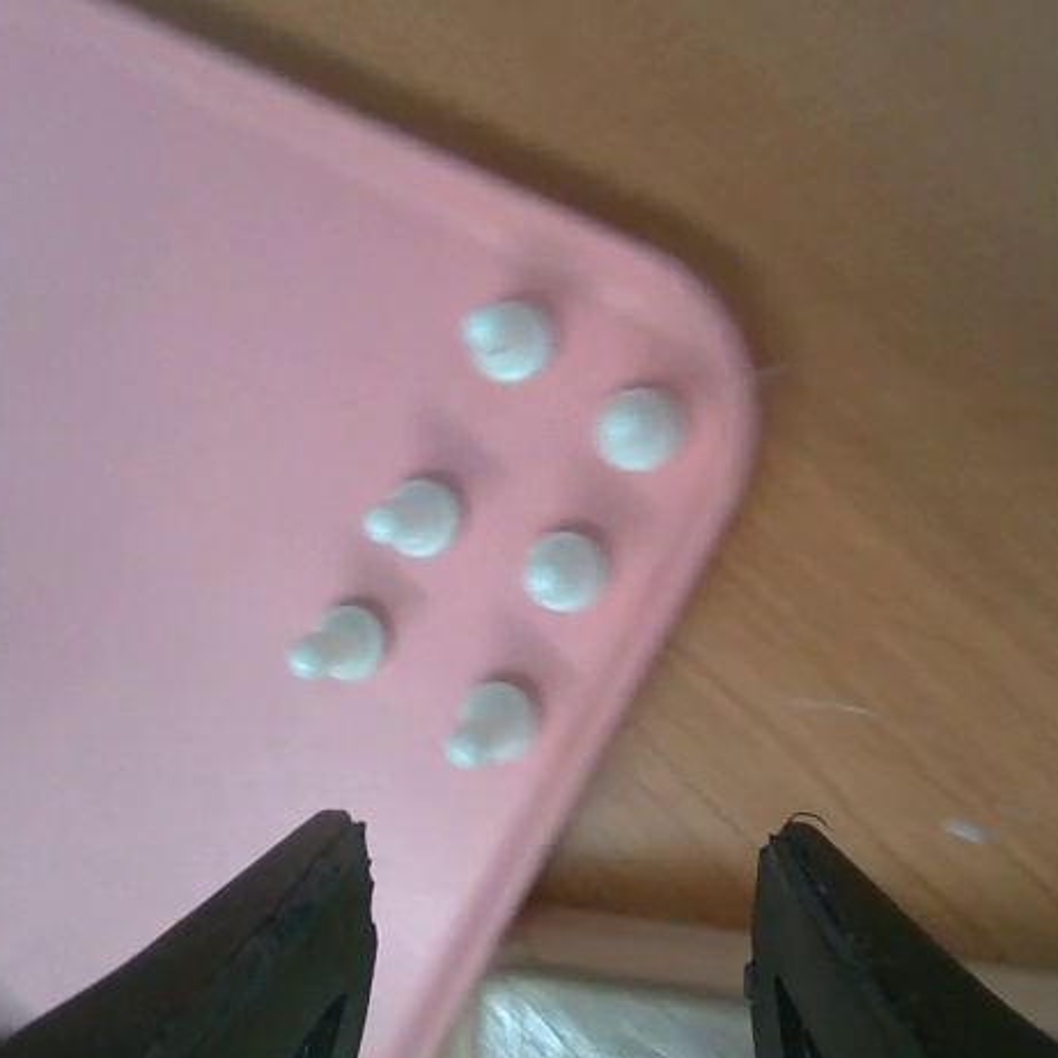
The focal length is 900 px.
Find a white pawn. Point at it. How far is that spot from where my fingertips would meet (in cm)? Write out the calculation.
Where the fingertips would meet: at (570, 868), depth ≈ 9.5 cm
White pawn: at (418, 517), depth ≈ 17.9 cm
Forward = object depth - fingertip depth = 17.9 - 9.5 = 8.4 cm
Right of the fingertips ≈ -2.9 cm
Down from the fingertips ≈ -4.0 cm
Total distance = √(forward² + right² + down²) = √(8.4² + (-2.9)² + (-4.0)²) = 9.7 cm
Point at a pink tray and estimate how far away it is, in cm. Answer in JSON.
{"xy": [150, 297], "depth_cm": 19.8}
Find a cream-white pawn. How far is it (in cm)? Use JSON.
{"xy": [343, 648], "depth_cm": 18.3}
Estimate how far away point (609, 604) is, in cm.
17.9
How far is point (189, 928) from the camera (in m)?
0.065
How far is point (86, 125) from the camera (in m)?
0.198
